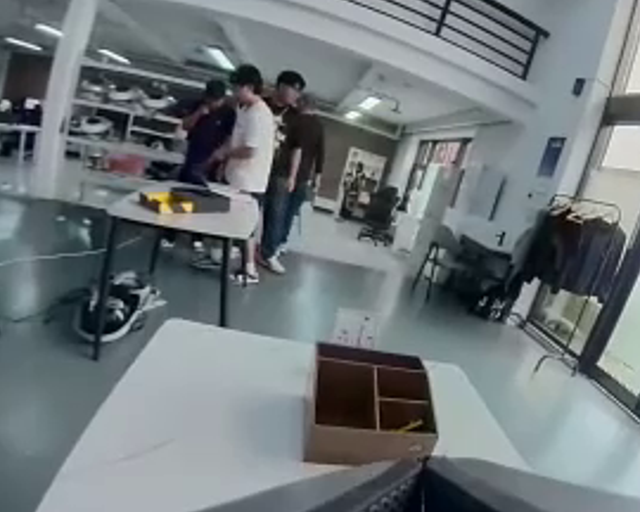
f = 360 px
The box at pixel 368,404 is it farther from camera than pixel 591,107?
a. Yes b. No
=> b
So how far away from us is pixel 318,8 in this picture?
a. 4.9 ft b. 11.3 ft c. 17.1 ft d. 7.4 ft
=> b
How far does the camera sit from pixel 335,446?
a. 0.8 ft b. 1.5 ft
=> b
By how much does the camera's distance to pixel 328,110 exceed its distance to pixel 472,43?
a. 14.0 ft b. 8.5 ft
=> b
